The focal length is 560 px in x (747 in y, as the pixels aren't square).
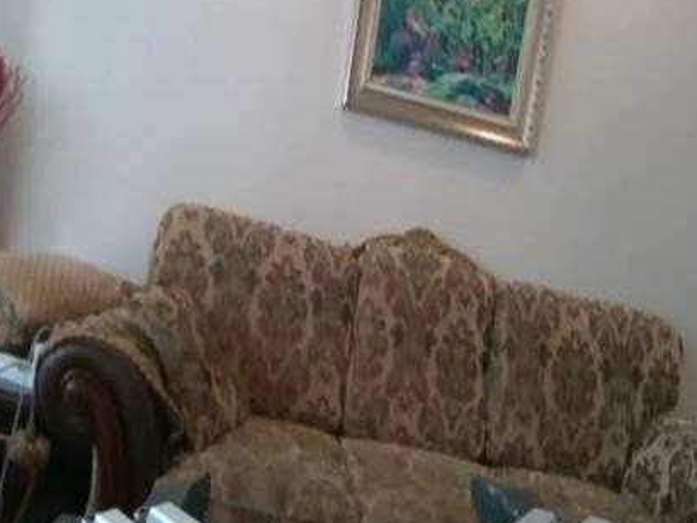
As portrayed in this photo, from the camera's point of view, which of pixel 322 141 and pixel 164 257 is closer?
pixel 164 257

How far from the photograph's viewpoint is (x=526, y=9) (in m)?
2.326

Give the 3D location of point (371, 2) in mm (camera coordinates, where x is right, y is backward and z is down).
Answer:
(86, -2248, -767)

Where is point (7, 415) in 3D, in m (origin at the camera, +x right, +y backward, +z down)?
(-0.882, -1.356, 0.297)

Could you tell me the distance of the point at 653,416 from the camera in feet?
6.829

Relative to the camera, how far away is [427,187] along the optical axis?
2.315 metres

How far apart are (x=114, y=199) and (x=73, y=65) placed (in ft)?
1.365

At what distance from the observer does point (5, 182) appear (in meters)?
2.091

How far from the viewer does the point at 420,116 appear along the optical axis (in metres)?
2.304

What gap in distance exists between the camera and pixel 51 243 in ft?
6.916

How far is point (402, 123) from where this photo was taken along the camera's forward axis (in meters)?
2.300

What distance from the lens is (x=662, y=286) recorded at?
8.016 feet

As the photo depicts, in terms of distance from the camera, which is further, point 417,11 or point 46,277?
point 417,11

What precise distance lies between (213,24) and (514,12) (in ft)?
3.954

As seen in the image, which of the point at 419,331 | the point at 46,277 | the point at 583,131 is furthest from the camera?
the point at 583,131

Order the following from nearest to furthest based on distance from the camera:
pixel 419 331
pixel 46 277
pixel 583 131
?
pixel 46 277 < pixel 419 331 < pixel 583 131

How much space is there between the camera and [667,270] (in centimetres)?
244.5

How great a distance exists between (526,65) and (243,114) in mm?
1154

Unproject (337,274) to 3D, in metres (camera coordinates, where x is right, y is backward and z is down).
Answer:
(-0.043, -1.996, 0.035)

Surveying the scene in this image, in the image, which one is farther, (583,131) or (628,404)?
(583,131)

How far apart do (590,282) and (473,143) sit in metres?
0.671

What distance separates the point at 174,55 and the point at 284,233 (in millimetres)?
721

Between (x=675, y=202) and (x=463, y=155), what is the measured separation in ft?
3.063
